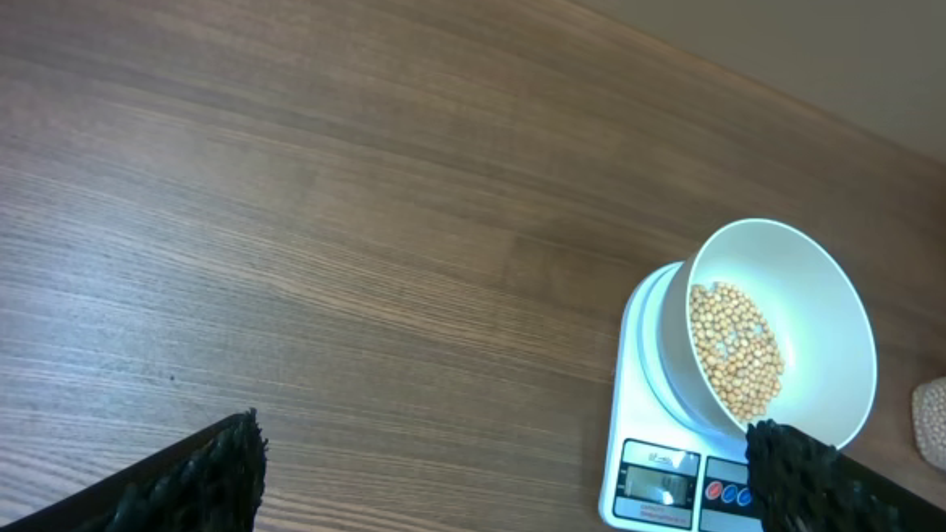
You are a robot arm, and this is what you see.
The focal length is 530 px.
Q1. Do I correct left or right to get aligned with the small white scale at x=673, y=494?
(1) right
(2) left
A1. (1)

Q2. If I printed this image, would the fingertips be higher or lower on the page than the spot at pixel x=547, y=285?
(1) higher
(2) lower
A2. (2)

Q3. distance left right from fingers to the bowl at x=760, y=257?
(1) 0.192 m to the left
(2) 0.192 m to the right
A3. (2)

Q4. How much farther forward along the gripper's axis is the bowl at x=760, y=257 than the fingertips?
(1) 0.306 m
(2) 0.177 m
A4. (1)

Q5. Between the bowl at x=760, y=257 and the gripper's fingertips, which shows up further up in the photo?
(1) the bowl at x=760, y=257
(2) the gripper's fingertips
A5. (1)

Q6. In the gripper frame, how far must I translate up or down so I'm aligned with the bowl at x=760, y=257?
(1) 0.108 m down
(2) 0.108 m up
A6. (1)

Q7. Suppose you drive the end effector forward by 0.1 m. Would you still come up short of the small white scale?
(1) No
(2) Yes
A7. (2)

